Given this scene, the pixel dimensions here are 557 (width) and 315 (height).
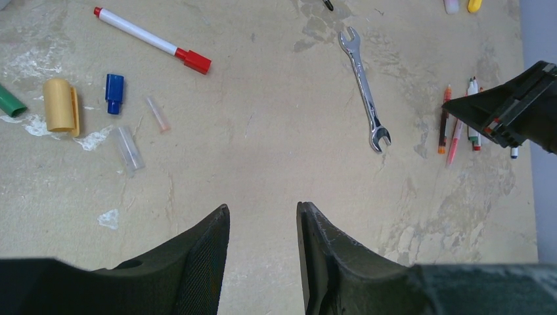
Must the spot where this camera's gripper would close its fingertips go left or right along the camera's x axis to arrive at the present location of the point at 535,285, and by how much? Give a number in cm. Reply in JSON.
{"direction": "right", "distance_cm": 3.7}

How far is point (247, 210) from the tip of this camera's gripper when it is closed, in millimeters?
158

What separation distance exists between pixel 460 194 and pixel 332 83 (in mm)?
305

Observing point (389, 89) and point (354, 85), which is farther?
point (389, 89)

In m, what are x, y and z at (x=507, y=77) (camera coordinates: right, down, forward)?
(0.457, -0.167, 0.567)

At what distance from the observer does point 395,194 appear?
403 millimetres

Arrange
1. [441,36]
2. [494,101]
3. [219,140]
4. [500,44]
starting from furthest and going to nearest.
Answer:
[500,44], [441,36], [494,101], [219,140]

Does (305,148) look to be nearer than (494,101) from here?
Yes

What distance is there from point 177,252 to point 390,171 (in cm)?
36.9

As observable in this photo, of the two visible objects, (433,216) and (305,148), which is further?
(433,216)

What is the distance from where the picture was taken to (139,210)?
25.4cm

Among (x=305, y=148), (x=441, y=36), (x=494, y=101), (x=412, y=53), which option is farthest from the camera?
(x=441, y=36)

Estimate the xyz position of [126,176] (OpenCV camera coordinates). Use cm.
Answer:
(-14.0, 1.5, 25.0)

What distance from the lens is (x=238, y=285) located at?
0.292 metres

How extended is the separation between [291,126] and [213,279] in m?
0.246

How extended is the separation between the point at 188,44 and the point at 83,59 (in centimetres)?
9.2

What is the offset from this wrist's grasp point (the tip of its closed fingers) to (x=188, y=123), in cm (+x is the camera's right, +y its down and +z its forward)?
(-8.5, -6.1, 13.0)

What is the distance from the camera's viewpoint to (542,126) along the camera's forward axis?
320mm

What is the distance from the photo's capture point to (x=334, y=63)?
1.198 ft

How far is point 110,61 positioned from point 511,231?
0.703 m

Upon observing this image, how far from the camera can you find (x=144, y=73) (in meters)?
0.261

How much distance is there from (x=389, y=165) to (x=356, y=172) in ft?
0.202

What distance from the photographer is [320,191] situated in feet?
1.132

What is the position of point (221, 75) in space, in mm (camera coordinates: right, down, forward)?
(-65, -89, 296)

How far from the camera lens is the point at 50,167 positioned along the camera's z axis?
226 millimetres

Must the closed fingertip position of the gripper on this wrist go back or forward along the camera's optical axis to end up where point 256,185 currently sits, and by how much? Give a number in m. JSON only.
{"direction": "forward", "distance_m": 0.159}

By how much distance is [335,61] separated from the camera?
0.366 m
